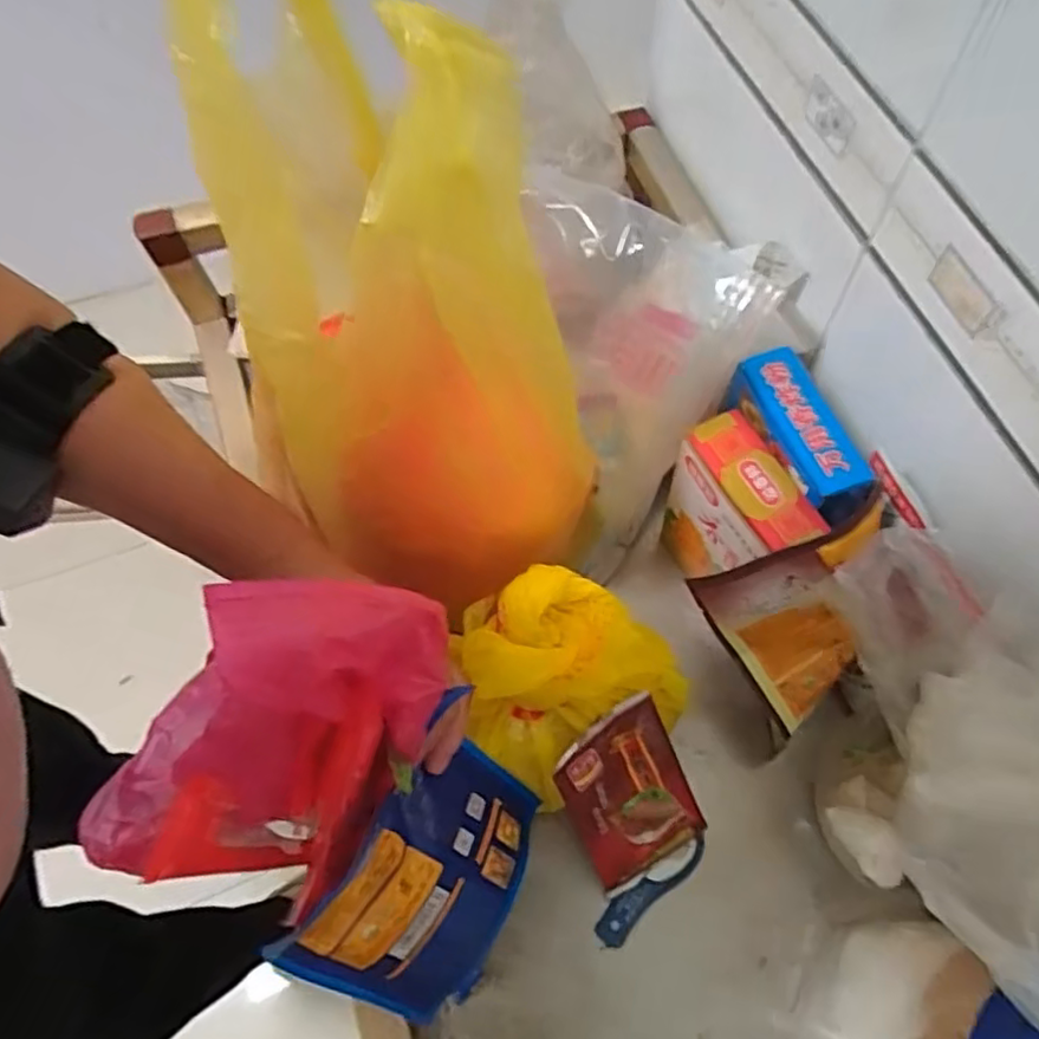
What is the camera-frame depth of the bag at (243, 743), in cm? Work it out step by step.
Edge pixels: (362, 581), (200, 877)
Physical size across the view ~ 14.3 cm
Size in pixels = sqrt((362 - 200)**2 + (877 - 581)**2) = 337 px
Focal length ~ 740 px
Depth = focal length * physical size / size in pixels = 740 * 14.3 / 337 = 31.4 cm
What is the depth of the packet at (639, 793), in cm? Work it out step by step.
Edge pixels: (593, 725), (660, 861)
Physical size across the view ~ 9.3 cm
Size in pixels = sqrt((660 - 593)**2 + (861 - 725)**2) = 152 px
Depth = focal length * physical size / size in pixels = 740 * 9.3 / 152 = 45.3 cm
